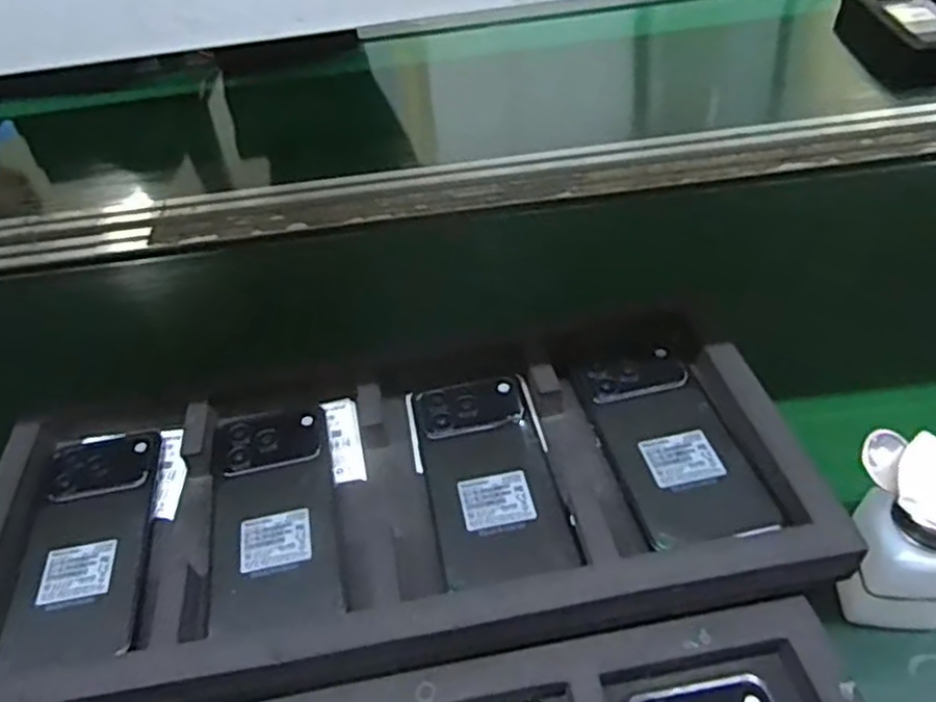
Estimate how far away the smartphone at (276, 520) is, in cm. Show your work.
Edges: (256, 413), (276, 625)
True size across the view ≈ 12.7 cm
Size in the image = √((276 − 256)² + (625 − 413)²) = 213 px
Focal length ≈ 730 px
Distance from the camera = focal length × true size / size in the image = 730 × 12.7 / 213 = 43.5 cm
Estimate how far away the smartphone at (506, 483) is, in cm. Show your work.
Edges: (474, 380), (518, 579)
True size across the view ≈ 12.3 cm
Size in the image = √((518 − 474)² + (579 − 380)²) = 204 px
Distance from the camera = focal length × true size / size in the image = 730 × 12.3 / 204 = 44.0 cm
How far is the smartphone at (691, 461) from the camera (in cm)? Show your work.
Edges: (626, 355), (721, 539)
True size across the view ≈ 12.5 cm
Size in the image = √((721 − 626)² + (539 − 355)²) = 207 px
Distance from the camera = focal length × true size / size in the image = 730 × 12.5 / 207 = 44.1 cm
